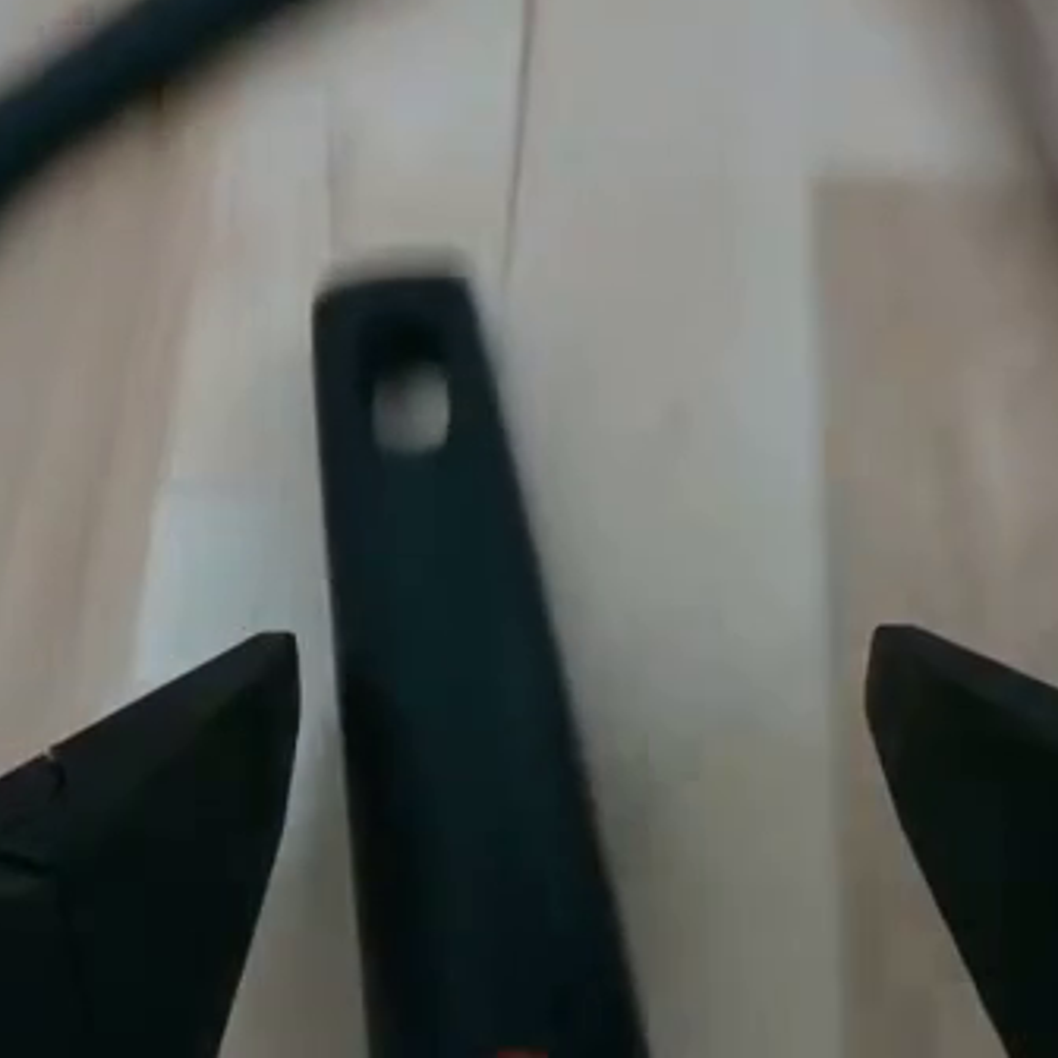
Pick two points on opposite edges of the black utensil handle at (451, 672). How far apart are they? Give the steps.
Real span ~ 2.5 cm
Endpoints: (341, 685), (557, 661)
Span in pixels = sqrt((557 - 341)**2 + (685 - 661)**2) = 217 px
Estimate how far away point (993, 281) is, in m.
0.15
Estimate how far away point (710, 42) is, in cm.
16.1
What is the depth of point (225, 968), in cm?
8.5
